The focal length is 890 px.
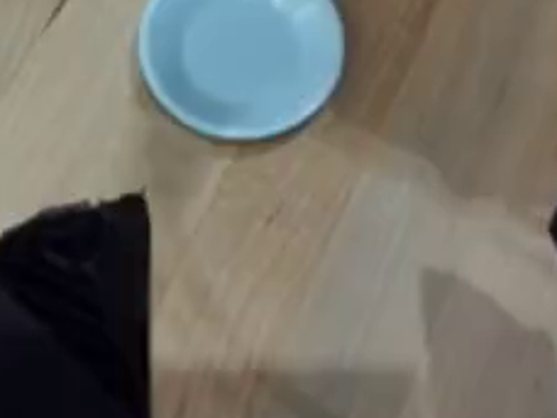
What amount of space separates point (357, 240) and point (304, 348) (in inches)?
1.75

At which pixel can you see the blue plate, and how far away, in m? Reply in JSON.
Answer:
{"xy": [240, 45], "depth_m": 0.347}

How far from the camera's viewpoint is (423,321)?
328mm

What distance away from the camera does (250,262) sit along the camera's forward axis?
1.069 ft

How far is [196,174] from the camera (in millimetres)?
333

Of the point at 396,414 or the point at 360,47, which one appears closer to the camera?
the point at 396,414

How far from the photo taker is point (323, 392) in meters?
0.316

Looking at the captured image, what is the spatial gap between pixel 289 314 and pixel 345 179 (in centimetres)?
5.6

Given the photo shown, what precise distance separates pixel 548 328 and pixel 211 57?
0.513ft

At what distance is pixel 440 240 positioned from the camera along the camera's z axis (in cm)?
33.7

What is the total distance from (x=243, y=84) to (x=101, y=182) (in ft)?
0.218

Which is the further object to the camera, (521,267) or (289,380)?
(521,267)

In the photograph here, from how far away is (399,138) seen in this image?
1.139 ft

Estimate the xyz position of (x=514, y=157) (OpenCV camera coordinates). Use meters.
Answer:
(0.087, -0.020, 0.351)

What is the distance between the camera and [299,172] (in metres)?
0.338

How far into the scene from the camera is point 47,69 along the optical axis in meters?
0.338

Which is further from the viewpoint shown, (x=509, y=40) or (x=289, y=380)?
(x=509, y=40)

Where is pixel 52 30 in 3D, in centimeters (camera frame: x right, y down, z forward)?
(-9.0, -7.1, 34.3)
